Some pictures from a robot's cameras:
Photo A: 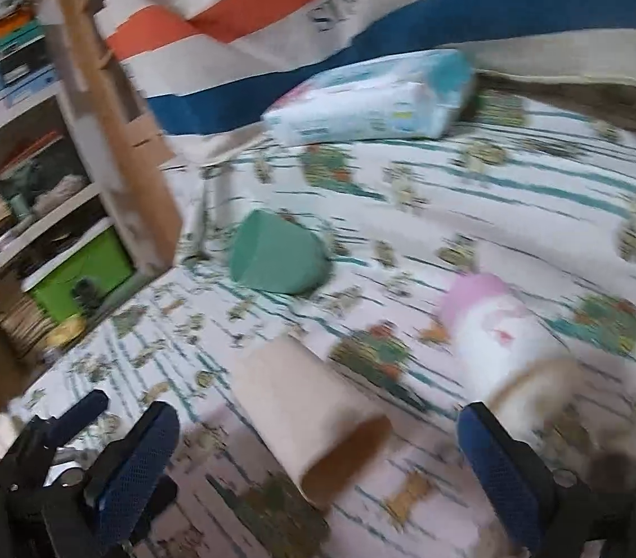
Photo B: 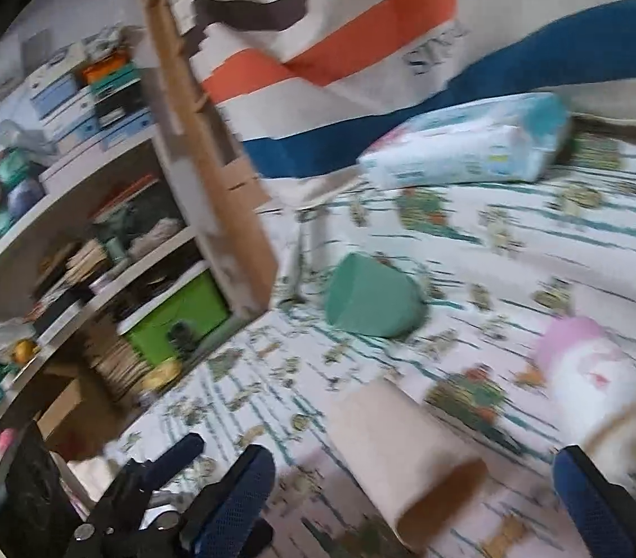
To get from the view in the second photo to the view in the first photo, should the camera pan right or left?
right
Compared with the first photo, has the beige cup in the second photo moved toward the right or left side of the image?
right
